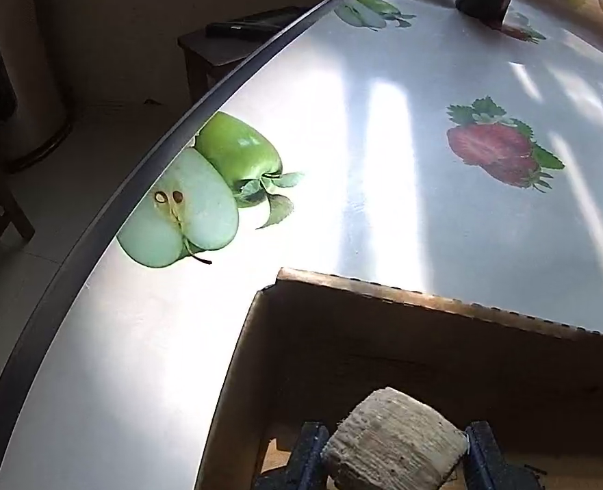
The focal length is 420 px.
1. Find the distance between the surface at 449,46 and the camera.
317 mm
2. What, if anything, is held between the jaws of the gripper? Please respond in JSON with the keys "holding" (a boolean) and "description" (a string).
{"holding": true, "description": "a light brown, rough-textured block"}
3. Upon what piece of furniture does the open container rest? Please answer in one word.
Table
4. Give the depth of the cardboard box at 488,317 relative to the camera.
115 mm
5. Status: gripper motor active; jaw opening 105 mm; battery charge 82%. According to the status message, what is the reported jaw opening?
It is 105 mm.
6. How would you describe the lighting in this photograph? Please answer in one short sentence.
Bright light casts glaring streaks across the pale surface, while the background remains dim.
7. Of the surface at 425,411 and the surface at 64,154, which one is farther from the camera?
The surface at 64,154
